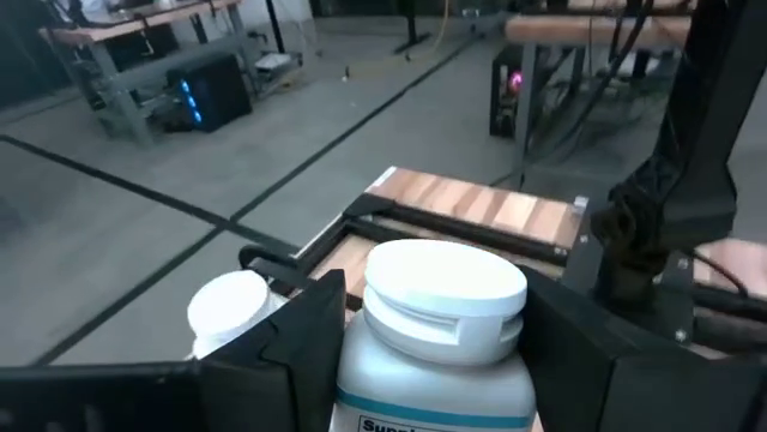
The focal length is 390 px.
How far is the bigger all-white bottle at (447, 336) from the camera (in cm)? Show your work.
Real size ≈ 3.9 cm
Opposite edges: (345, 336), (518, 336)
Size in the image = 518 - 345 = 173 px
Depth = focal length × real size / size in the image = 390 × 3.9 / 173 = 8.8 cm
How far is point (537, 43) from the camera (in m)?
1.490
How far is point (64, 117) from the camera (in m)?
3.811
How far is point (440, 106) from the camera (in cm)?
288.4
